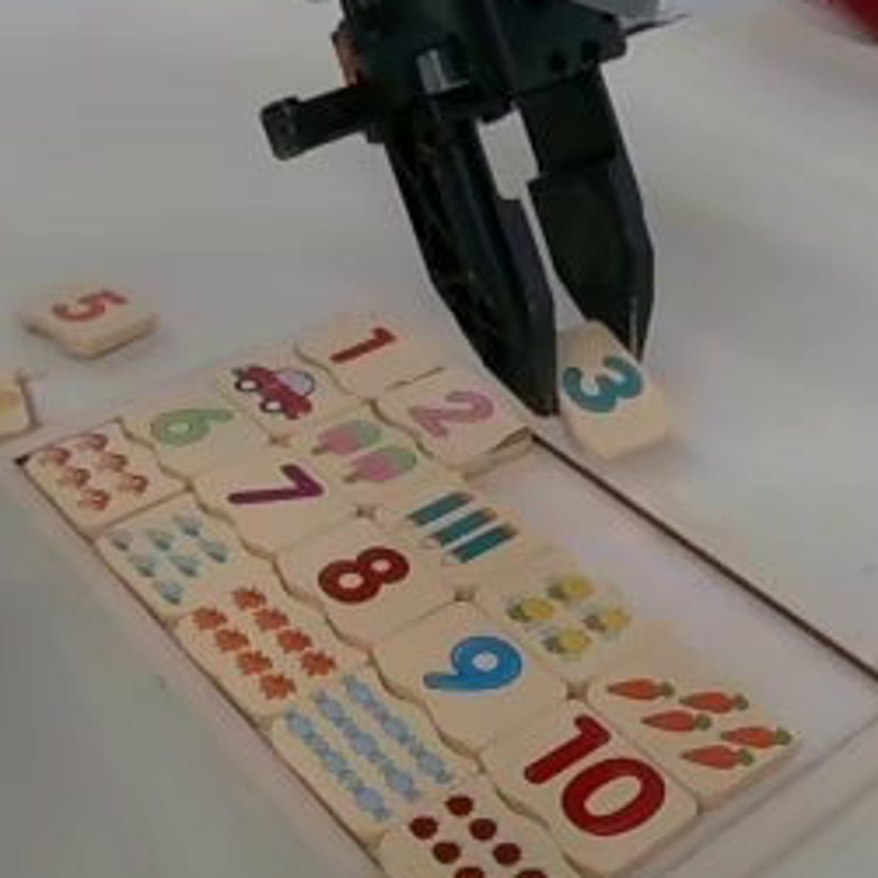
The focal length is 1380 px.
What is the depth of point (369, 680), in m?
0.284
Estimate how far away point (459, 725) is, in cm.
27.4
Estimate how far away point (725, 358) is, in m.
0.381
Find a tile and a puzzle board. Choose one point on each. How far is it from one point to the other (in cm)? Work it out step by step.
Tile: pixel (564, 767), depth ~ 26.5 cm
Puzzle board: pixel (449, 669), depth ~ 28.5 cm
Offset across the image ~ 2.6 cm
Depth offset = 28.5 - 26.5 = 2.0 cm
Total distance = sqrt(offset across the image**2 + depth offset**2) = sqrt(2.6**2 + 2.0**2) = 3.3 cm
